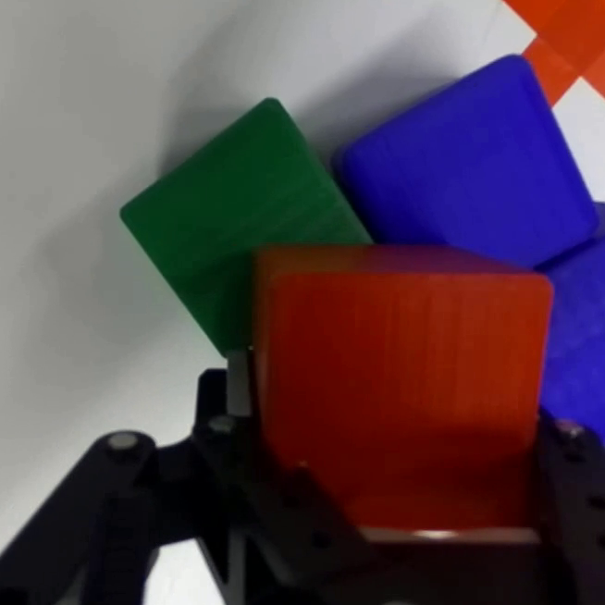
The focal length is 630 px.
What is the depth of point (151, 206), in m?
0.161
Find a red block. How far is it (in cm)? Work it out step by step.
Position in the image: (399, 327)
Edges: (258, 384), (538, 389)
Apparent size = sqrt((538 - 258)^2 + (389 - 384)^2) = 280 px
True size ≈ 5.2 cm
Depth = focal length * true size / apparent size = 630 * 5.2 / 280 = 11.7 cm
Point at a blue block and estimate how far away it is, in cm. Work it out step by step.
Position in the image: (461, 177)
Edges: (376, 238), (564, 138)
Apparent size = sqrt((564 - 376)^2 + (238 - 138)^2) = 213 px
True size ≈ 4.9 cm
Depth = focal length * true size / apparent size = 630 * 4.9 / 213 = 14.5 cm
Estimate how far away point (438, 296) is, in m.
0.114
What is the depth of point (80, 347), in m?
0.225
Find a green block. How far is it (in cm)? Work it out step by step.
Position in the image: (251, 195)
Edges: (171, 287), (325, 170)
Apparent size = sqrt((325 - 171)^2 + (287 - 170)^2) = 193 px
True size ≈ 4.9 cm
Depth = focal length * true size / apparent size = 630 * 4.9 / 193 = 16.0 cm
